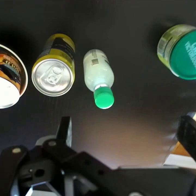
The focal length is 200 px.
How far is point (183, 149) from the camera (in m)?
1.701
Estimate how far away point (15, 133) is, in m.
0.495
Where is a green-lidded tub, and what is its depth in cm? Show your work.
Pixel: (187, 52)
Endpoints: (183, 79), (195, 27)
Size in the image = sqrt((195 - 183)**2 + (79 - 27)**2) = 53 px
Physical size ~ 8.6 cm
Depth = focal length * physical size / size in the image = 200 * 8.6 / 53 = 32.5 cm
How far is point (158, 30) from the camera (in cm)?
38.0
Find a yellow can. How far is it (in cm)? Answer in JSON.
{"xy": [53, 72], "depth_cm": 26.5}
